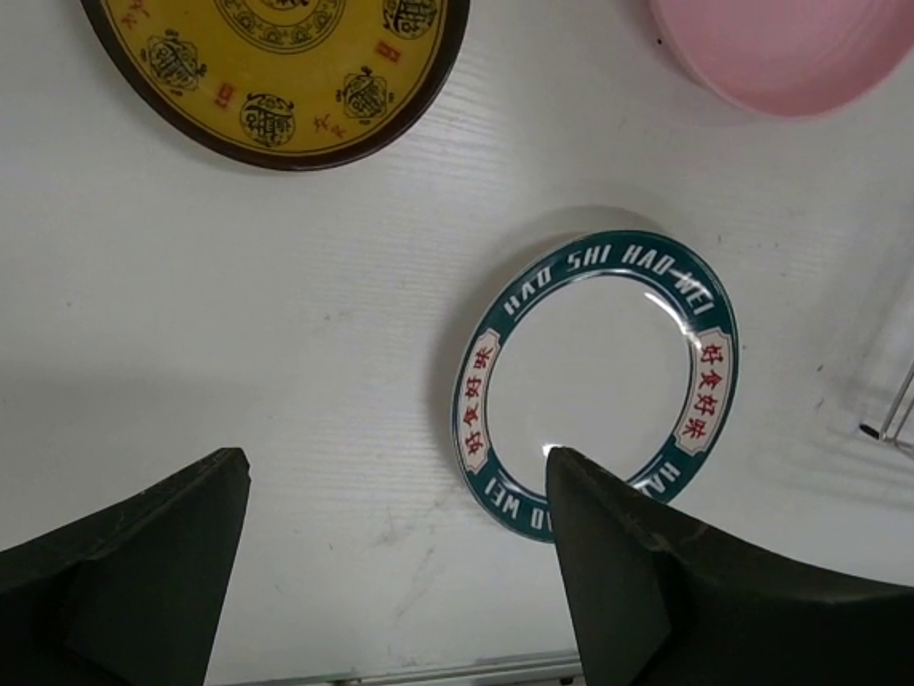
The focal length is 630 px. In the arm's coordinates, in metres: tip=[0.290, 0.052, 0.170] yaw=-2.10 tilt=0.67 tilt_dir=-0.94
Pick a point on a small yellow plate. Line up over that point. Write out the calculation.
Small yellow plate: at (278, 83)
Spot straight below the gripper: (304, 338)
Gap right in the picture ≈ -0.005 m
Gap up in the picture ≈ 0.108 m
Picture right, in the arm's axes = (cos(yaw), sin(yaw)) = (cos(-2.10), sin(-2.10)) = (-0.505, -0.863)
Picture up, in the arm's axes = (-sin(yaw), cos(yaw)) = (0.863, -0.505)
Move = gap right * picture right + gap up * picture up = -0.005 * (-0.505, -0.863) + 0.108 * (0.863, -0.505) = (0.096, -0.050) m
Target = tip + move = (0.290, 0.052) + (0.096, -0.050) = (0.386, 0.002) m
Length of the move = sqrt(0.096^2 + (-0.050)^2) = 0.108 m
Lined up before moving (within 0.02 m)? 0.108 >= 0.02, so no
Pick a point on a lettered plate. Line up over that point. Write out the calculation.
Lettered plate: at (601, 355)
Spot straight below the gripper: (304, 338)
Gap right in the picture ≈ 0.162 m
Gap up in the picture ≈ -0.021 m
Picture right, in the arm's axes = (cos(yaw), sin(yaw)) = (cos(-2.10), sin(-2.10)) = (-0.505, -0.863)
Picture up, in the arm's axes = (-sin(yaw), cos(yaw)) = (0.863, -0.505)
Move = gap right * picture right + gap up * picture up = 0.162 * (-0.505, -0.863) + (-0.021) * (0.863, -0.505) = (-0.100, -0.129) m
Target = tip + move = (0.290, 0.052) + (-0.100, -0.129) = (0.190, -0.077) m
Length of the move = sqrt((-0.100)^2 + (-0.129)^2) = 0.163 m
Lined up before moving (within 0.02 m)? 0.163 >= 0.02, so no
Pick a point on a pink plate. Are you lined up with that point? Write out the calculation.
Pink plate: at (780, 56)
Spot straight below the gripper: (304, 338)
Gap right in the picture ≈ 0.257 m
Gap up in the picture ≈ 0.133 m
Picture right, in the arm's axes = (cos(yaw), sin(yaw)) = (cos(-2.10), sin(-2.10)) = (-0.505, -0.863)
Picture up, in the arm's axes = (-sin(yaw), cos(yaw)) = (0.863, -0.505)
Move = gap right * picture right + gap up * picture up = 0.257 * (-0.505, -0.863) + 0.133 * (0.863, -0.505) = (-0.015, -0.289) m
Target = tip + move = (0.290, 0.052) + (-0.015, -0.289) = (0.275, -0.237) m
Length of the move = sqrt((-0.015)^2 + (-0.289)^2) = 0.289 m
Lined up (within 0.02 m)? 0.289 >= 0.02, so no
